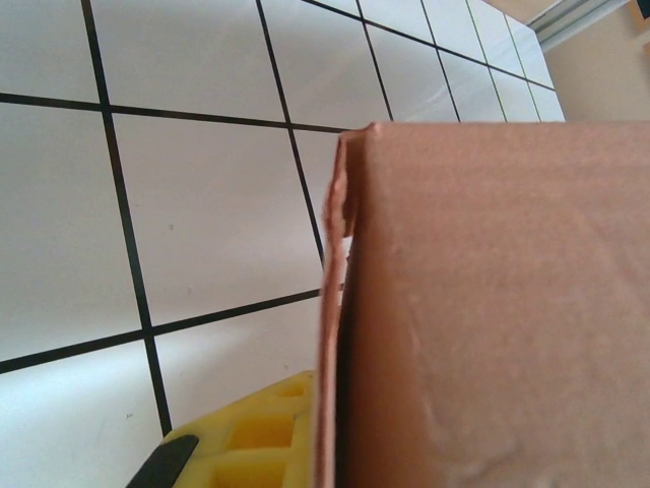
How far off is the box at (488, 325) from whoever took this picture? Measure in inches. 2.1
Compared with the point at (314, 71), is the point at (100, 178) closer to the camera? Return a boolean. True
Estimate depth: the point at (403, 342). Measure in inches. 2.1
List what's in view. Brown cardboard, white tiles with dark grout, a yellow gripper-like part with a dark tip, and a pale strip by a beige surface at the top right.
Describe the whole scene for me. A brown cardboard surface, probably a box, fills the right side of the view very close to the camera. Behind it is a white tiled surface with dark grout lines. A yellow part with recessed pockets and a dark tip pokes in at the bottom, likely a gripper finger.
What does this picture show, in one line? A close-up of brown cardboard over a white tiled surface, with part of a yellow gripper-like piece at the bottom edge.
